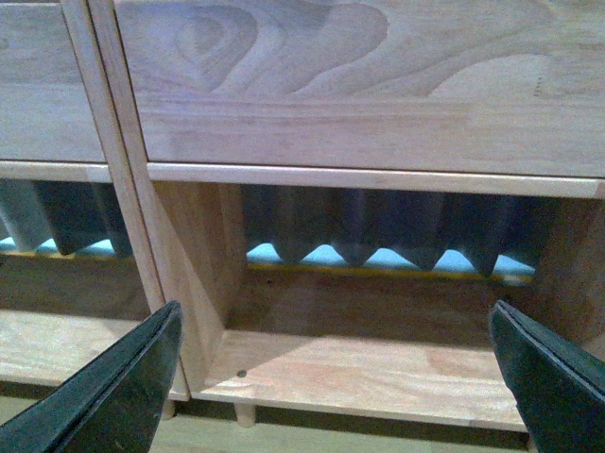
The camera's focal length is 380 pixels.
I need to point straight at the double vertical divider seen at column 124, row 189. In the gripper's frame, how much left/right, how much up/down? left: 18.5 centimeters / down: 8.0 centimeters
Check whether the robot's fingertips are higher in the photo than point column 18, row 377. yes
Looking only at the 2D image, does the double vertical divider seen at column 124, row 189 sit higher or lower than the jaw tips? higher
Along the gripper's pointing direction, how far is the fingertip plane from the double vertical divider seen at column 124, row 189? 26.5 centimeters
